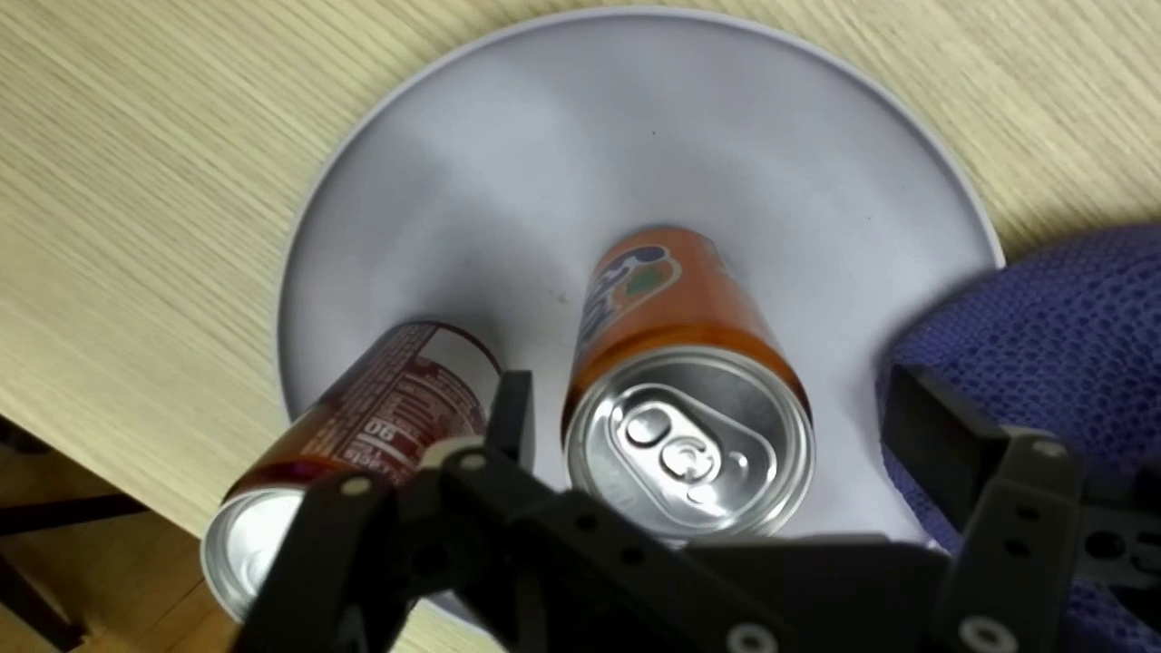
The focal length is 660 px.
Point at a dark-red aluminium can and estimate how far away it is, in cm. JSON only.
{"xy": [363, 430], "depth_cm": 17.8}
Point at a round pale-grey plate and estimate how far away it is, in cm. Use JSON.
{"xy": [635, 109], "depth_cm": 21.5}
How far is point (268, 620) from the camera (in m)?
0.078
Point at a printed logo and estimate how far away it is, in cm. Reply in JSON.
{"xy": [635, 281], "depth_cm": 17.7}
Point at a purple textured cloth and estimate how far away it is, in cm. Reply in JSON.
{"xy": [1070, 327], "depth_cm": 20.5}
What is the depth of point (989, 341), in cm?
21.9
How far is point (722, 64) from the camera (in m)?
0.203
